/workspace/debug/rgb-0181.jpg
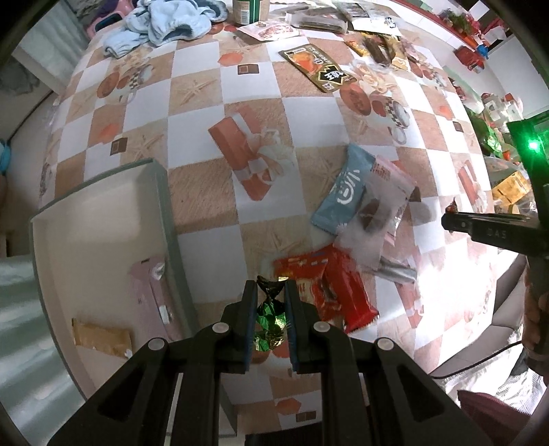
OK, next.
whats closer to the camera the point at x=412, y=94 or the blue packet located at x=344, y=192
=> The blue packet located at x=344, y=192
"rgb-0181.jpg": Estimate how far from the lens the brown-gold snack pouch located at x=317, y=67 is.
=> 19.4cm
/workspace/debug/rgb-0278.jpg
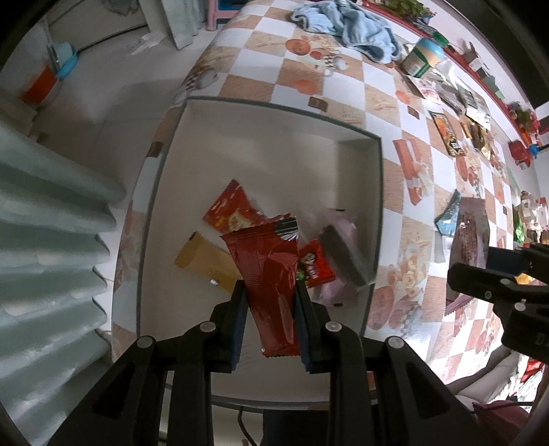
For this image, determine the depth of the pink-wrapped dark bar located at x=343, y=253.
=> 18.1cm
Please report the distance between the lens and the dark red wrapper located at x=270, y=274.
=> 10.7cm
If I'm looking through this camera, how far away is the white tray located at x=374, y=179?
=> 19.1cm
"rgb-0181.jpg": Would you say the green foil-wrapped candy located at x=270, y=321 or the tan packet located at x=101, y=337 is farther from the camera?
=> The tan packet
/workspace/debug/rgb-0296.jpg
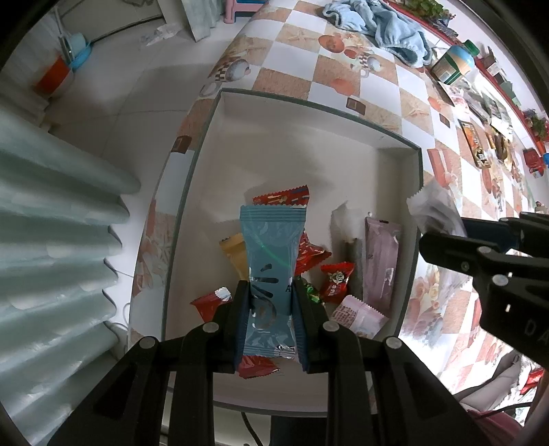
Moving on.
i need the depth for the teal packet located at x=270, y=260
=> 10.9cm
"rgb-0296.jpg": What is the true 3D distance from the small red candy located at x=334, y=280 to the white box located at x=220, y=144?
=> 15.6cm
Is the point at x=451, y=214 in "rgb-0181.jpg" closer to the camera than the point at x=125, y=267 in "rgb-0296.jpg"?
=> Yes
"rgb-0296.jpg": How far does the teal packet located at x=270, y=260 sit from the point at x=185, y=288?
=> 10.4cm
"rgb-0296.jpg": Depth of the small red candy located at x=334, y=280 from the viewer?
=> 16.0cm
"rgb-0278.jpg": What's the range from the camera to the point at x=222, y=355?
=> 6.7cm
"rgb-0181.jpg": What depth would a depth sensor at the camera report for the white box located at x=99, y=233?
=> 16.6cm
